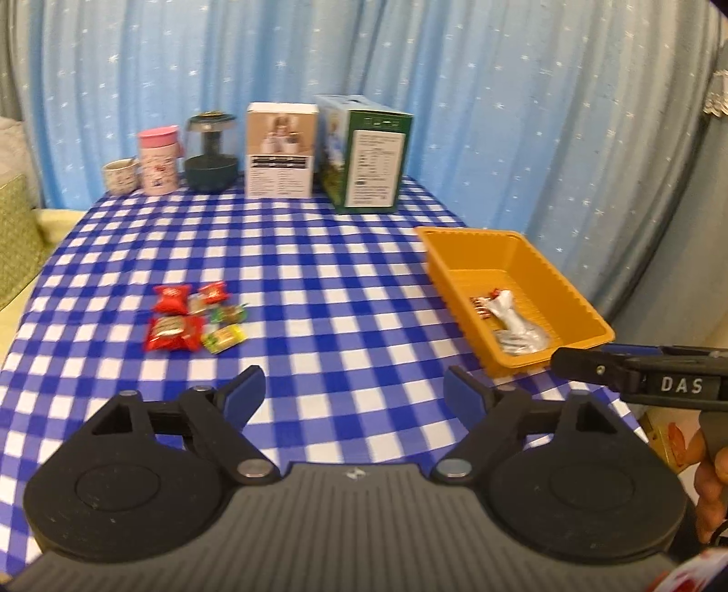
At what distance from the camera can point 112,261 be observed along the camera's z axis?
427 millimetres

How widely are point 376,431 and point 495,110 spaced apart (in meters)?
0.884

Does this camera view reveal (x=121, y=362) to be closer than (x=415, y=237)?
Yes

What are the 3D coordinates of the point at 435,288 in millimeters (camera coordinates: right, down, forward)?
(119, 1, 491)

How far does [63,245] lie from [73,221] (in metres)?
0.638

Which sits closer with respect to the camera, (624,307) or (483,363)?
(483,363)

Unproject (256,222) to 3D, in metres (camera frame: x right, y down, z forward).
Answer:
(-0.171, -0.115, 0.573)

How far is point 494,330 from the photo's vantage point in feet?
1.401

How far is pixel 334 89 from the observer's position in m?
0.735

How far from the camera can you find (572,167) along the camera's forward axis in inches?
33.96

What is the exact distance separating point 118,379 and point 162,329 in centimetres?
7.5

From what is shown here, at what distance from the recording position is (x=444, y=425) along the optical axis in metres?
0.311

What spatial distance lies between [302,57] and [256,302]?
0.628 meters

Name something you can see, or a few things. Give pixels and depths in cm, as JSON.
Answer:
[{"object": "white wrapped snack", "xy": [512, 314], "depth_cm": 42.2}, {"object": "green box", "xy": [369, 155], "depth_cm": 57.4}, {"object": "dark jar", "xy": [212, 155], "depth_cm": 63.1}, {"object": "orange tray", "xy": [573, 292], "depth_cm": 42.1}, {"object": "white box", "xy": [280, 150], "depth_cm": 60.5}, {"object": "small cup", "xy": [121, 176], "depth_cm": 57.8}]

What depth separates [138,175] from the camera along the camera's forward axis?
0.624m

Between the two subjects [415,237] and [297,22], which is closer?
[415,237]

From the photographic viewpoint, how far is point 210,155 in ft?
2.065

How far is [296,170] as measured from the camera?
63.4 centimetres
